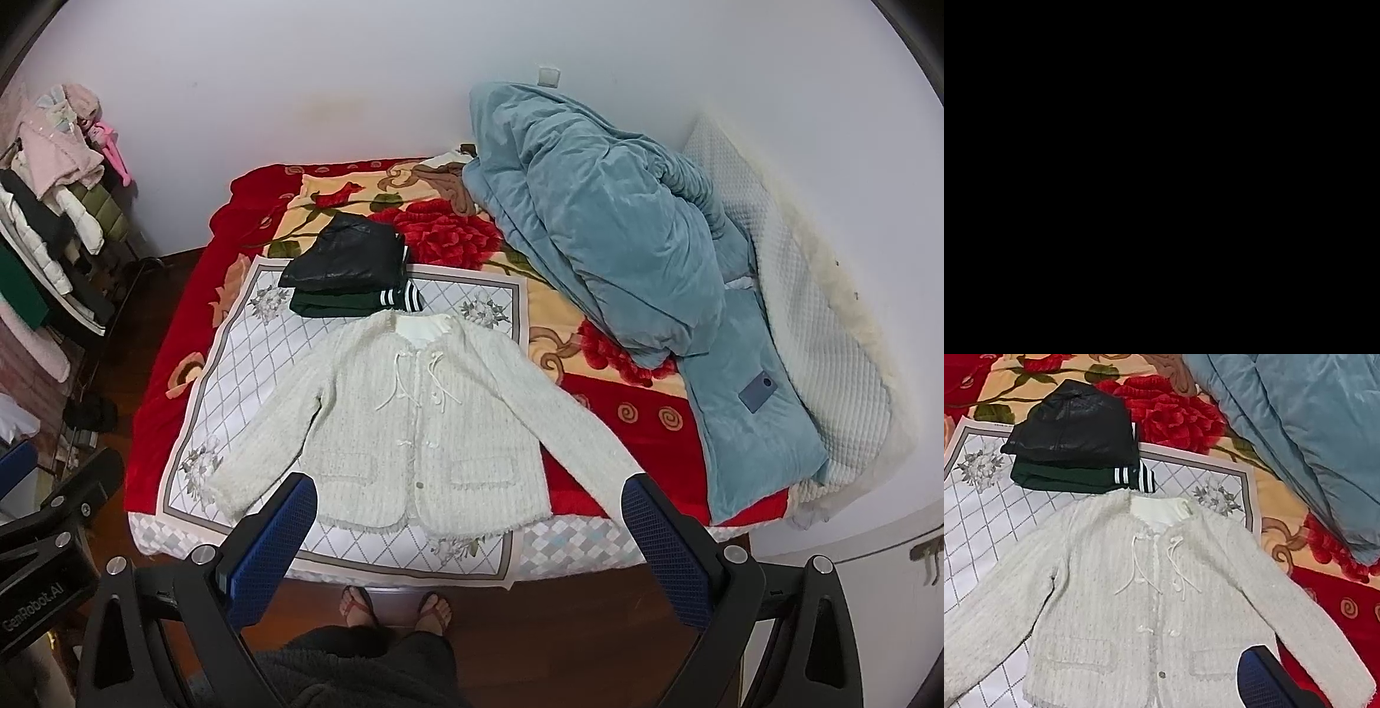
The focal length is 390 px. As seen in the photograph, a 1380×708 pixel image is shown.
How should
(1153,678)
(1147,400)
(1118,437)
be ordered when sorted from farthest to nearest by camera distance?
1. (1147,400)
2. (1118,437)
3. (1153,678)

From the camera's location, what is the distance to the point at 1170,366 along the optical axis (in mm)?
1156

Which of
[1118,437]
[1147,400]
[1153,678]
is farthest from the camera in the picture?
[1147,400]

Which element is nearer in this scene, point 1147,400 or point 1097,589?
point 1097,589

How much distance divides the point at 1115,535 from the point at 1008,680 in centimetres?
37.0

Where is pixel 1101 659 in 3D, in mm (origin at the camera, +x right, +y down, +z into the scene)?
(-104, 232, 652)

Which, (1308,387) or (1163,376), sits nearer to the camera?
(1308,387)

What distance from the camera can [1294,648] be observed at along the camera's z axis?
1.838ft

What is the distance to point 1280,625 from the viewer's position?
1.932 feet

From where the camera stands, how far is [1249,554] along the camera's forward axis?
79.4cm

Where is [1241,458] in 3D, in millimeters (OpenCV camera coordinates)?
(217, -191, 1000)

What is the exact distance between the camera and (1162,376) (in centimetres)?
112.0

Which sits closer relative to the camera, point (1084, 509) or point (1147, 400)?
point (1084, 509)

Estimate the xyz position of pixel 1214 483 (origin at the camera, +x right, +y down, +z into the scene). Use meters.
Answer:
(0.132, -0.116, 0.934)

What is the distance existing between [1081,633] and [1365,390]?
2.995ft

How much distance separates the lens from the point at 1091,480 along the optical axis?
2.782 ft

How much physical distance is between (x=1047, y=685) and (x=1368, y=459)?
909 millimetres

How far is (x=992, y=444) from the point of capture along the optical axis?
87.4 centimetres

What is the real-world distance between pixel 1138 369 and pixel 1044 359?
30.3 centimetres

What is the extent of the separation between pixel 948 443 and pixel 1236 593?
78.8 cm

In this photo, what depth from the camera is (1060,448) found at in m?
0.785

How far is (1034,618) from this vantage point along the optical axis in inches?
26.32

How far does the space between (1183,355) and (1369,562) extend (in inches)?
33.31
